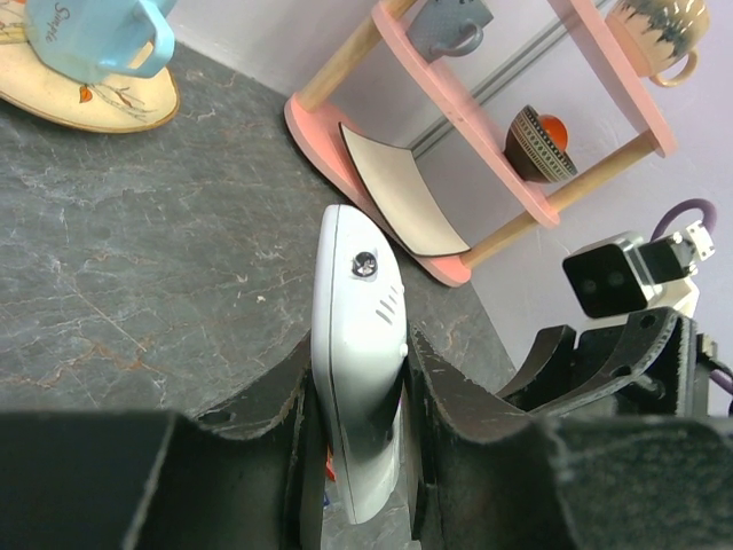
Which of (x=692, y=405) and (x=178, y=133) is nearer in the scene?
(x=692, y=405)

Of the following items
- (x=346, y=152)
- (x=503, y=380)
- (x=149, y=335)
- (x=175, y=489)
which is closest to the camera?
(x=175, y=489)

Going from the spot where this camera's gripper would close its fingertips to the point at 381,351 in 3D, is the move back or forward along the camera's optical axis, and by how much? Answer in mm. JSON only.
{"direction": "back", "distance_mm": 53}

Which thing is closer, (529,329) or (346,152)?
(346,152)

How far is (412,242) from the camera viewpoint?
0.614 m

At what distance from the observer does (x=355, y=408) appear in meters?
0.102

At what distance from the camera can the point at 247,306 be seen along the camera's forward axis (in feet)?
1.287

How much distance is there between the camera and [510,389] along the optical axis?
22.3 cm

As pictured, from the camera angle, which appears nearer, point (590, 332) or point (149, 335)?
point (590, 332)

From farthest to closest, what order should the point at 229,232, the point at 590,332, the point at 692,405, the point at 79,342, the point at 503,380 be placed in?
the point at 503,380, the point at 229,232, the point at 79,342, the point at 590,332, the point at 692,405

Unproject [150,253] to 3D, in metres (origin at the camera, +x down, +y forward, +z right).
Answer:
(-0.017, 0.347, -0.173)

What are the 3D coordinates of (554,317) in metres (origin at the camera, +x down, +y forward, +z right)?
(0.072, 0.767, 0.311)

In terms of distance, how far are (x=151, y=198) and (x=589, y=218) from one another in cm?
66.2

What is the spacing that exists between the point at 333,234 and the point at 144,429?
0.070 metres

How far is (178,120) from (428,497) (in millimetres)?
475

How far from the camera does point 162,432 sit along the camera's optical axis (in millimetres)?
36

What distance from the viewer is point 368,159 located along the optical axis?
2.120 feet

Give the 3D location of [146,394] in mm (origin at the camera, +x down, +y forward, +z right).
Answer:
(76, 287, -147)

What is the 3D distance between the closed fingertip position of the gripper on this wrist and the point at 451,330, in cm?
53.0

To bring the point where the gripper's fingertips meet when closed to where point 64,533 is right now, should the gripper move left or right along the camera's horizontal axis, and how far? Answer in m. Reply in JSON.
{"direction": "left", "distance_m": 0.018}

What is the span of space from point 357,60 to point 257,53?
0.490 feet

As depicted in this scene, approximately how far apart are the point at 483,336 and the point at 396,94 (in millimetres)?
446

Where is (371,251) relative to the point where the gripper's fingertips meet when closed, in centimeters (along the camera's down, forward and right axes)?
(-2.5, -5.0, 0.2)

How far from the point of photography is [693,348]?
0.194 metres

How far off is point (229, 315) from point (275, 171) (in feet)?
0.759

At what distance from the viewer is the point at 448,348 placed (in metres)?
0.625

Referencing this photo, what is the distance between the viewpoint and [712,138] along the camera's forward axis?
25.74 inches
